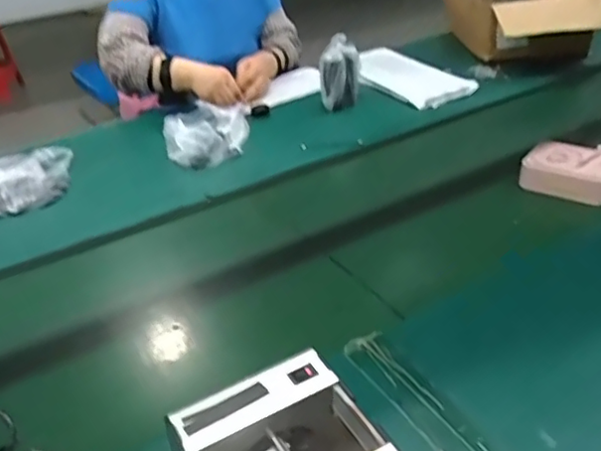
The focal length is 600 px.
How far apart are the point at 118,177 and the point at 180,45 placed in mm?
478

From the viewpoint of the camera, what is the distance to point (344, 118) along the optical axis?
1238mm

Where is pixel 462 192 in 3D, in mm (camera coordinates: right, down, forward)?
(273, -56, 1016)

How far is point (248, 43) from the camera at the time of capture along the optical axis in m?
1.457

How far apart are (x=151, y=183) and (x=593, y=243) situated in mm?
718

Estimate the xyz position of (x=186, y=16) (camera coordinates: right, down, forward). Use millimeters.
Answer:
(-256, -468, 1350)

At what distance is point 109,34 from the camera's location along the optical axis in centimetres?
125.2

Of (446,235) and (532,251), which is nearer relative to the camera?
(532,251)

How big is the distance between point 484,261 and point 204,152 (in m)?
0.526

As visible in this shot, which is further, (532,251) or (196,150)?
(196,150)

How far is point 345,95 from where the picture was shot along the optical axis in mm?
1243

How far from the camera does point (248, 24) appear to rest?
1.429 meters

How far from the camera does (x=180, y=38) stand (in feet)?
4.543

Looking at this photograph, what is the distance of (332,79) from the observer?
1232mm

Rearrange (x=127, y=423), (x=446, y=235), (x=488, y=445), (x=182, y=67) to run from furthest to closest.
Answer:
(x=182, y=67)
(x=446, y=235)
(x=127, y=423)
(x=488, y=445)

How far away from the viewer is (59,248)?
881 mm

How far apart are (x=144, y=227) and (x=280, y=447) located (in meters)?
0.602

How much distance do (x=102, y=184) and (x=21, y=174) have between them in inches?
5.16

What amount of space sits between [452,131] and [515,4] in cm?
69.8

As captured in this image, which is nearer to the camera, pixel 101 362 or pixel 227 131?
pixel 101 362

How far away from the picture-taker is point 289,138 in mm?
1155

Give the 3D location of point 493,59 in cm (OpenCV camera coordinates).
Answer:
(45.1, -38.9, 142.6)

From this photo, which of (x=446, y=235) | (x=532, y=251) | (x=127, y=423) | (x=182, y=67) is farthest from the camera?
(x=182, y=67)
